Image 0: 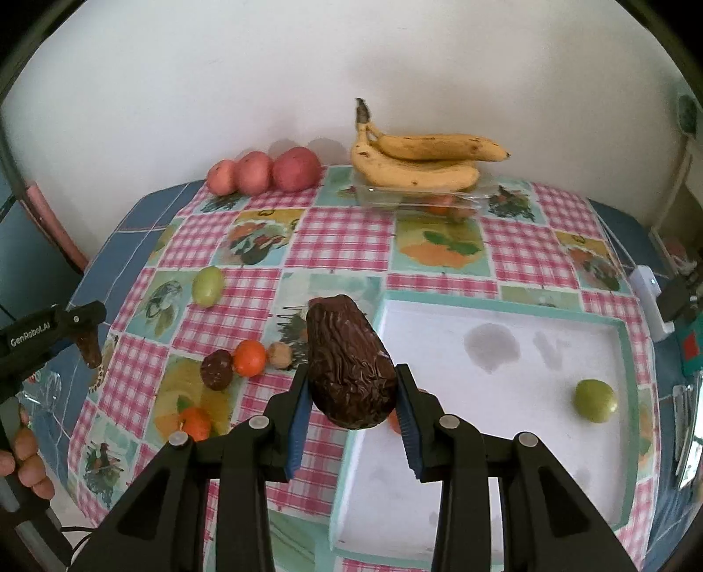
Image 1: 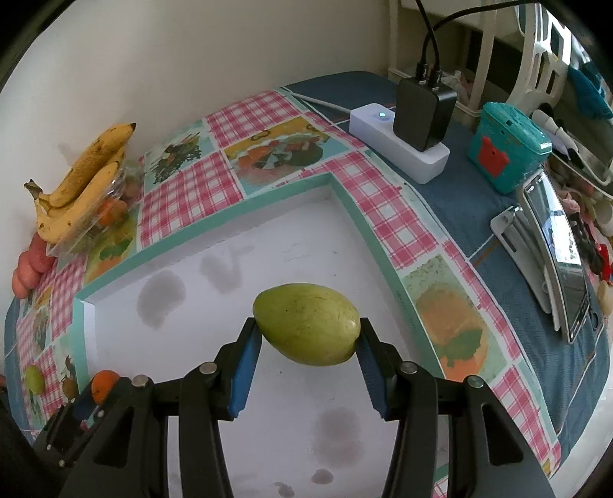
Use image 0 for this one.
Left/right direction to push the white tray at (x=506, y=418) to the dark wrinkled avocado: left.
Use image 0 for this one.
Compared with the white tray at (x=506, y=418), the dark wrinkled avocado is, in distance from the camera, closer.
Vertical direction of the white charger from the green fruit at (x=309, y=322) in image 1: up
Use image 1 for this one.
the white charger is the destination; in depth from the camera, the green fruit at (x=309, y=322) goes farther
